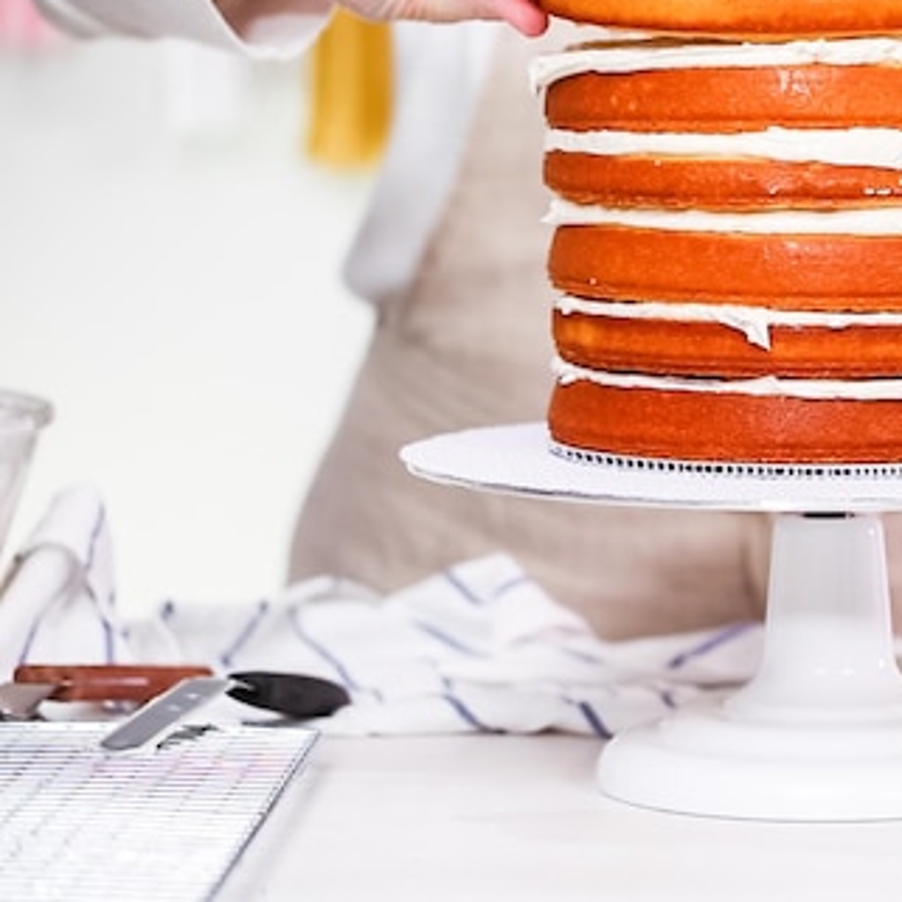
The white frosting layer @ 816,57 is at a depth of 1.6 m.
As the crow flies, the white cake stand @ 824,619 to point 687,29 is 0.2 m.
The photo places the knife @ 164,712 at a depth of 1.6 m.
